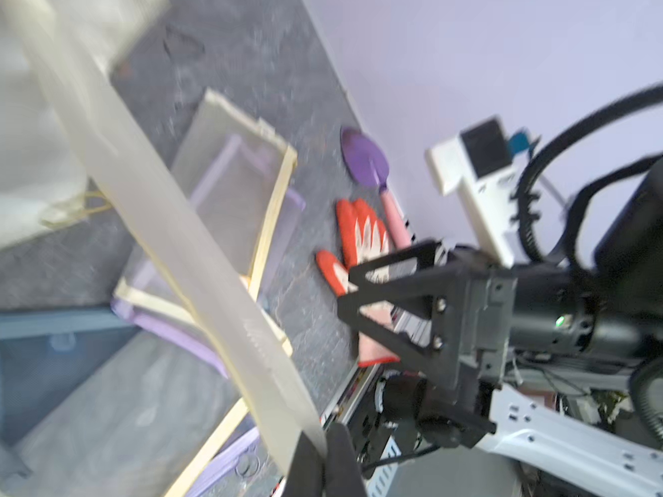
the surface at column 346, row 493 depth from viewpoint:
0.07 metres.
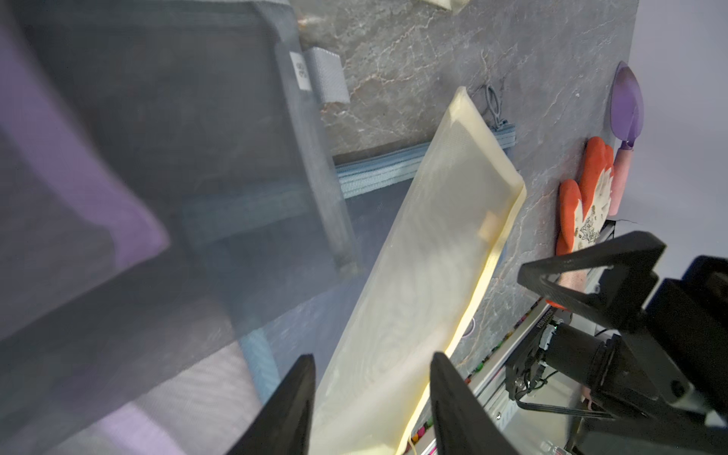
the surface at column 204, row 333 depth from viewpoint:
0.11 metres.
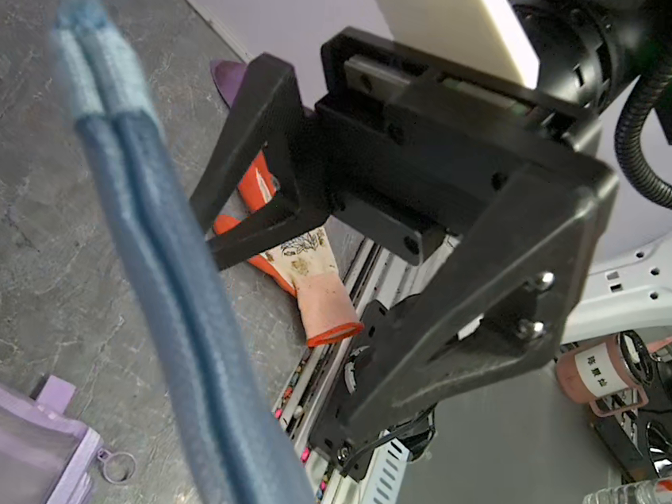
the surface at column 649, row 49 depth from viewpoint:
0.19 metres.
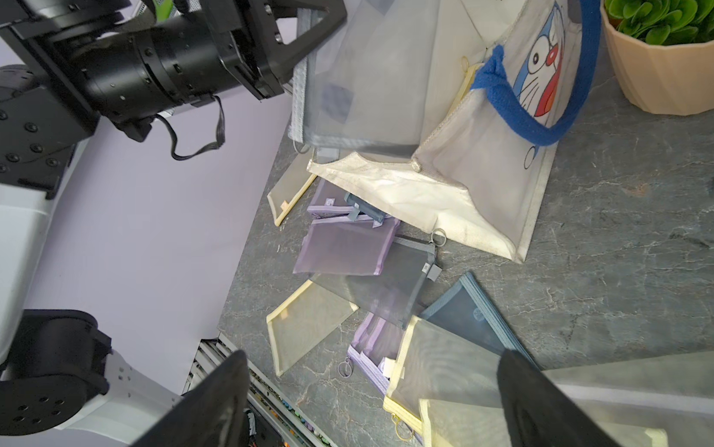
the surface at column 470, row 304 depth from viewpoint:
0.37 metres.
